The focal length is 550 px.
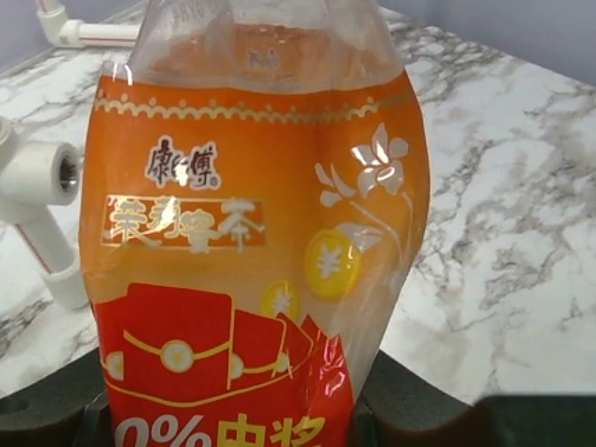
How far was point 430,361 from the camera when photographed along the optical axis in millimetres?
398

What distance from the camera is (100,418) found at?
7.1cm

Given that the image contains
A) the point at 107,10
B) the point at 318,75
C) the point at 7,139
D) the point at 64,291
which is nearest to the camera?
the point at 318,75

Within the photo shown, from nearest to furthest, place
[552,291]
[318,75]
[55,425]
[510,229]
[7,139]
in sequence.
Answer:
[55,425]
[318,75]
[7,139]
[552,291]
[510,229]

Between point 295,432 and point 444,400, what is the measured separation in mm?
22

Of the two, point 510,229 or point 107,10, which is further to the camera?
point 107,10

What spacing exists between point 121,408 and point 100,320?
0.013 metres

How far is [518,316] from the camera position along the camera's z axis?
1.387 ft

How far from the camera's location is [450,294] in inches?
17.19

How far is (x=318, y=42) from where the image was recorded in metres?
0.087

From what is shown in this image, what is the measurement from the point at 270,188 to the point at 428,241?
414 mm

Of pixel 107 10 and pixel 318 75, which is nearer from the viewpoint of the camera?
pixel 318 75

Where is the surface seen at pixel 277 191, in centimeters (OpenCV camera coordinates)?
(-0.3, -0.4, 7.5)

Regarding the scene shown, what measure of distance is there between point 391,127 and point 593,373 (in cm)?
38.0

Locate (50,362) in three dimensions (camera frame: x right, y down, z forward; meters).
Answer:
(-0.186, 0.105, 0.397)

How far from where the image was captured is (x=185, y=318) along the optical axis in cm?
7.2

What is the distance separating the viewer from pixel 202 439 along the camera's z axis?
0.074 m

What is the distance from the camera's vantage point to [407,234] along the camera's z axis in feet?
0.282

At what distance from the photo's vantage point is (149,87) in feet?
0.246

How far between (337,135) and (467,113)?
0.540m

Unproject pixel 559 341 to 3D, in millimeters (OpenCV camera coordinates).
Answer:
(193, 88, 408)

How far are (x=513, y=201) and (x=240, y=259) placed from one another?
18.74 inches
